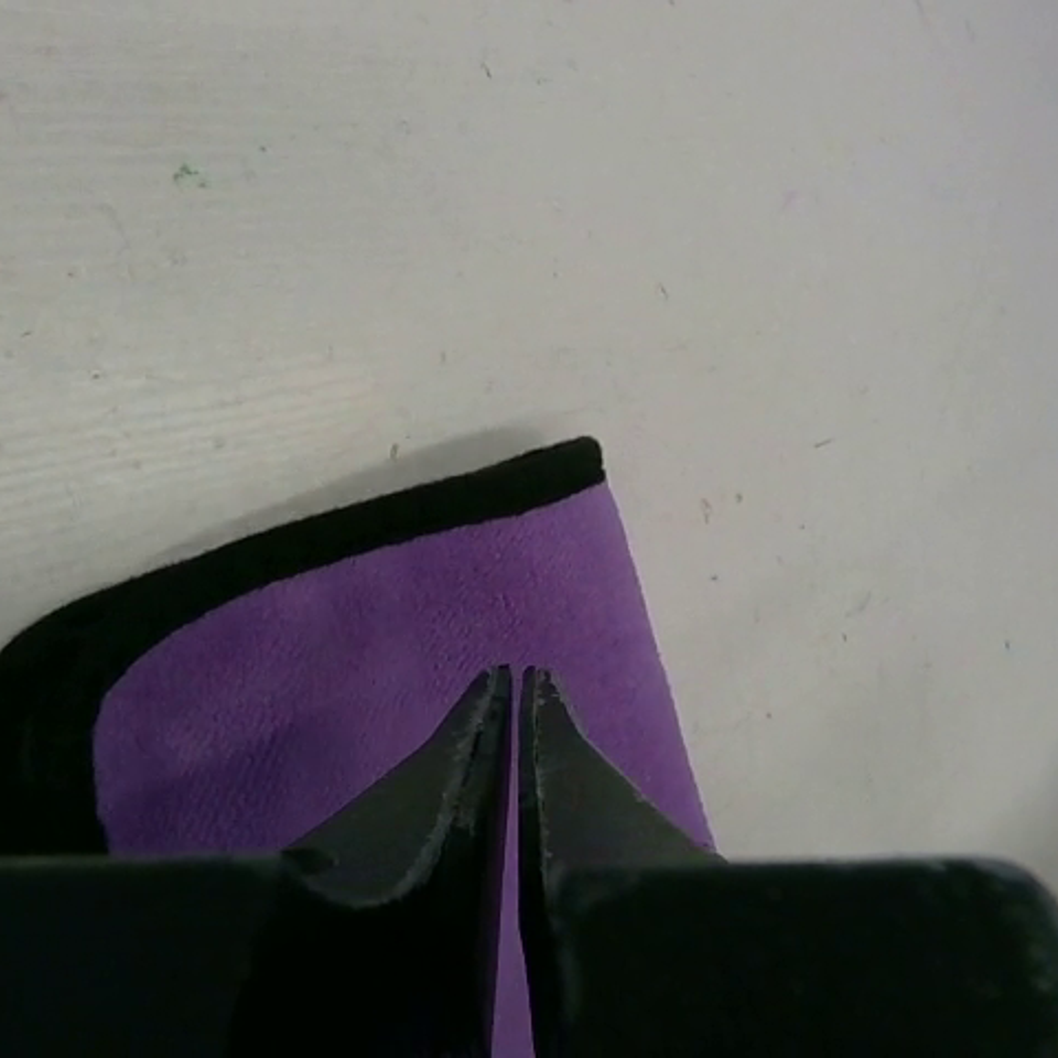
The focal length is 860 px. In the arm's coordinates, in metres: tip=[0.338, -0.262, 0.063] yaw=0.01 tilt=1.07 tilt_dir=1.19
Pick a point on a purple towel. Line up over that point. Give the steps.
Purple towel: at (355, 662)
Spot straight below the gripper: (408, 666)
Offset right in the picture ≈ -0.012 m
Offset up in the picture ≈ 0.001 m
Picture right, in the arm's axes = (cos(yaw), sin(yaw)) = (cos(0.01), sin(0.01)) = (1.000, 0.010)
Picture up, in the arm's axes = (-sin(yaw), cos(yaw)) = (-0.010, 1.000)
Move = offset right × picture right + offset up × picture up = -0.012 × (1.000, 0.010) + 0.001 × (-0.010, 1.000) = (-0.012, 0.001) m
Target = tip + move = (0.338, -0.262) + (-0.012, 0.001) = (0.326, -0.261) m
Distance to move = √((-0.012)² + 0.001²) = 0.012 m
Lined up to begin with (within 0.02 m)? 0.012 < 0.02, so yes
